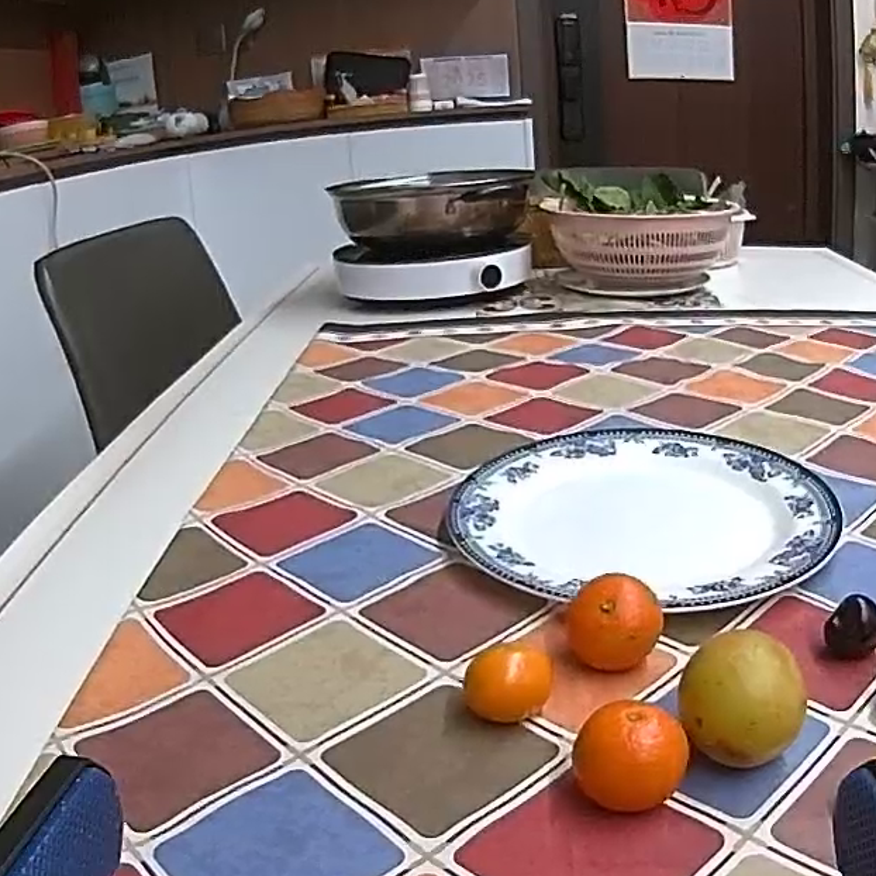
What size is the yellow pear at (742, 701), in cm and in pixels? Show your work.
Physical size ≈ 5.0 cm
Edge pixels: (742, 628), (742, 768)
Apparent size = 768 - 628 = 140 px
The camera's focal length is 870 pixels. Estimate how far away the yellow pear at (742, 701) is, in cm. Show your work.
Distance from the camera = focal length · physical size / apparent size = 870 · 5.0 / 140 = 31.1 cm
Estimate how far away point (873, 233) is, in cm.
224.7
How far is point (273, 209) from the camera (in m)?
2.083
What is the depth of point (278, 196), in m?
2.070
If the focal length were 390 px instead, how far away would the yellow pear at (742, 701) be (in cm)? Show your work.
Distance from the camera = focal length · physical size / apparent size = 390 · 5.0 / 140 = 13.9 cm
